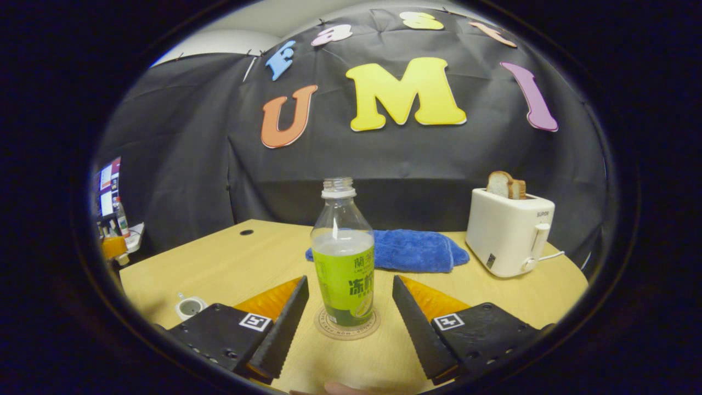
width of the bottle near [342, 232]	5 cm
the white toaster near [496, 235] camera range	24 cm
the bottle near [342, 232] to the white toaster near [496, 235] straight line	29 cm
